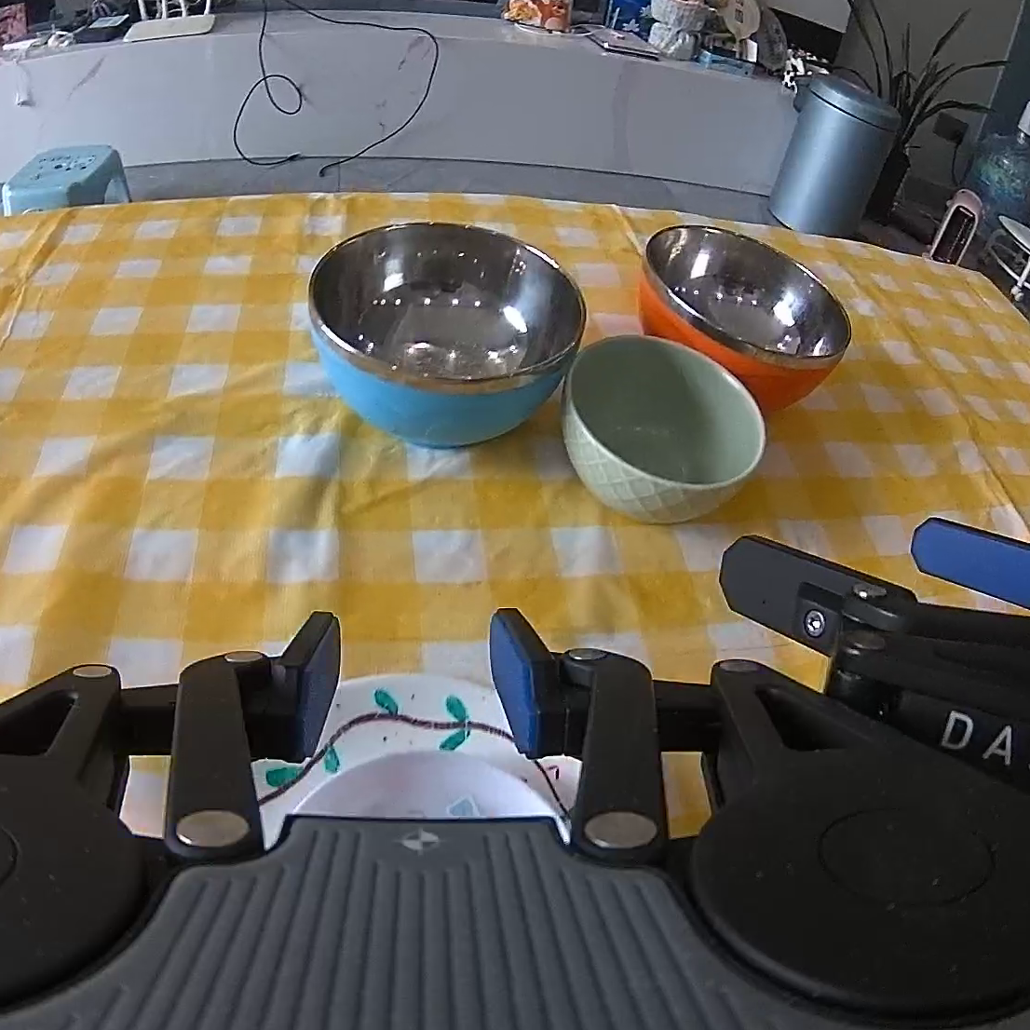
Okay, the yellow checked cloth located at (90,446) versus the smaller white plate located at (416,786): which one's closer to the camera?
The smaller white plate.
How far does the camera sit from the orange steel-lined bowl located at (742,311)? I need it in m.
0.372 meters.
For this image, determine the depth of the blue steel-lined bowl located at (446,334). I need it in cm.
33.6 centimeters.
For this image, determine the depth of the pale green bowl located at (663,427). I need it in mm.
332 millimeters.
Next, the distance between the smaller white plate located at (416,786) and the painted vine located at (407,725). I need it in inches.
1.0 inches.
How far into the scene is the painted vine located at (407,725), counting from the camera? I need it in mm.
228 millimeters.
